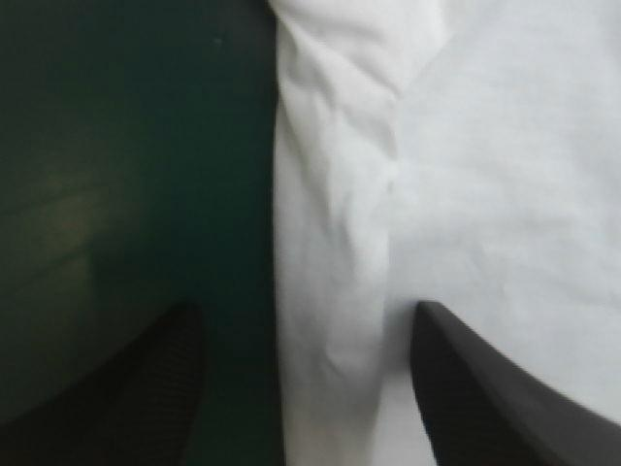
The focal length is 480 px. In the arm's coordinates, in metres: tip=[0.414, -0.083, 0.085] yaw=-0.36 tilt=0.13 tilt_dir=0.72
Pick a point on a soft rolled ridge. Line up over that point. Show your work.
Soft rolled ridge: pixel (335, 244)
Where the gripper would land: (313, 335)
Offset right in the image ≈ 0.005 m
Offset up in the image ≈ 0.026 m
Image right, in the arm's axes = (cos(yaw), sin(yaw)) = (cos(-0.36), sin(-0.36)) = (0.936, -0.352)
Image up, in the arm's axes = (-sin(yaw), cos(yaw)) = (0.352, 0.936)
Move = offset right × image right + offset up × image up = 0.005 × (0.936, -0.352) + 0.026 × (0.352, 0.936) = (0.014, 0.023) m
Target = tip + move = (0.414, -0.083) + (0.014, 0.023) = (0.428, -0.060) m
Length of the move = √(0.014² + 0.023²) = 0.027 m
Lined up to begin with (within 0.02 m)? 0.027 ≥ 0.02, so no
